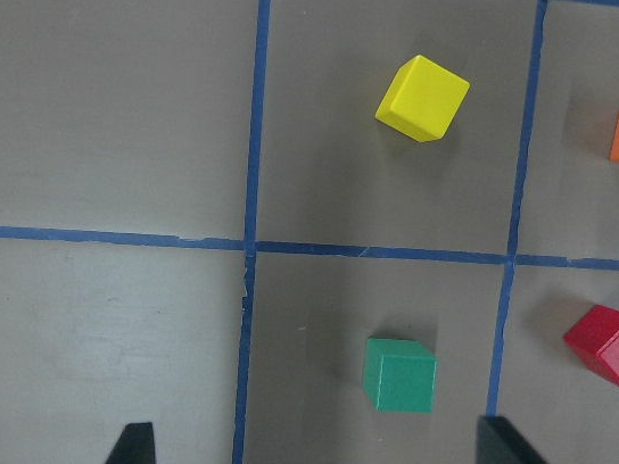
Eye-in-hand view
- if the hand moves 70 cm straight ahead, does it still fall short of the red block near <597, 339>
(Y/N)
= N
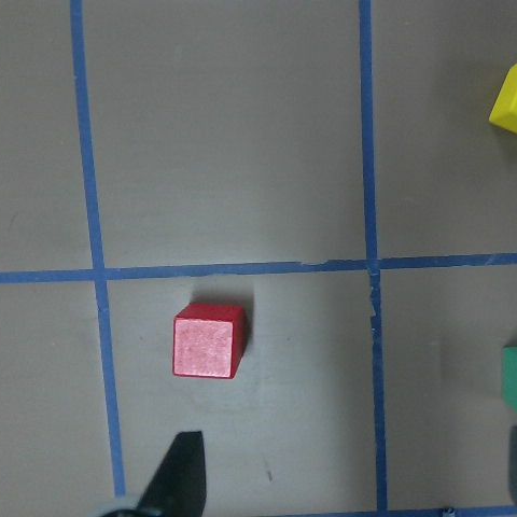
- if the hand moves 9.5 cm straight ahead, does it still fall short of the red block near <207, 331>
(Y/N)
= Y
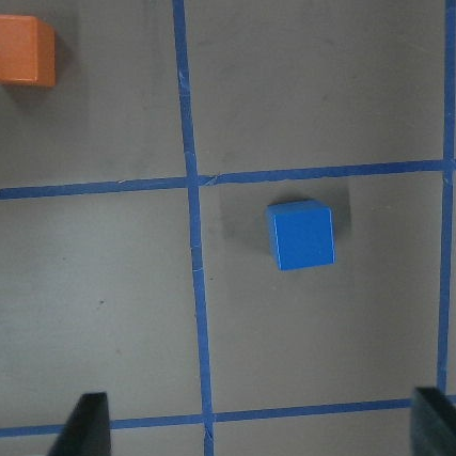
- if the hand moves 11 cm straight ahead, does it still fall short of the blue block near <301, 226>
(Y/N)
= Y
